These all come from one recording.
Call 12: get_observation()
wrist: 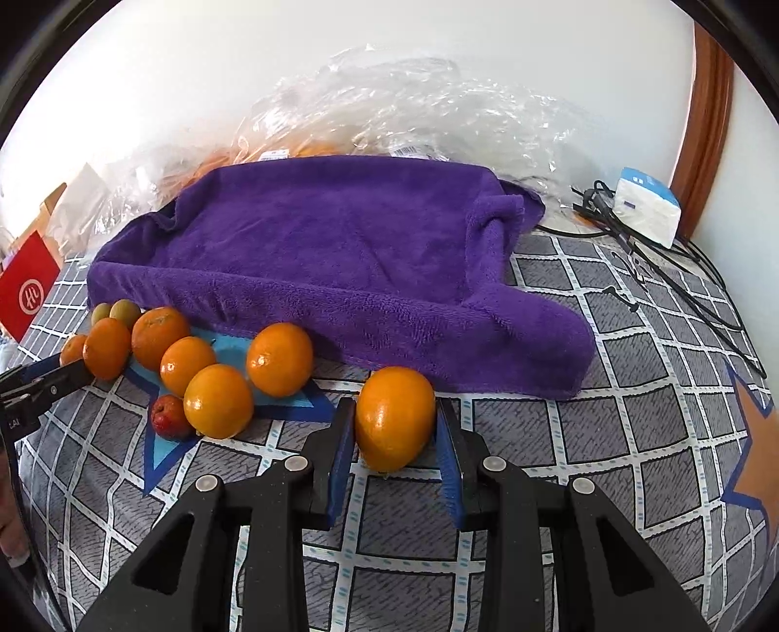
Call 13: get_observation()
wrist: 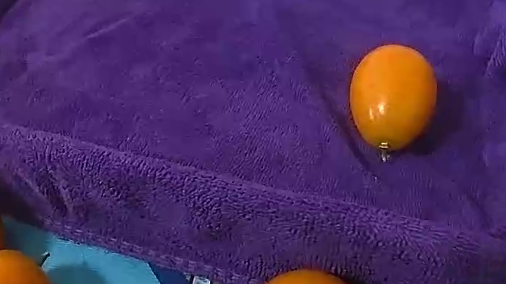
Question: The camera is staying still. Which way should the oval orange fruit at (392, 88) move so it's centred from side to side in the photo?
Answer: left

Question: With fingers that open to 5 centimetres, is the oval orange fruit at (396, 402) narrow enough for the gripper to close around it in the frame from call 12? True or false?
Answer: true

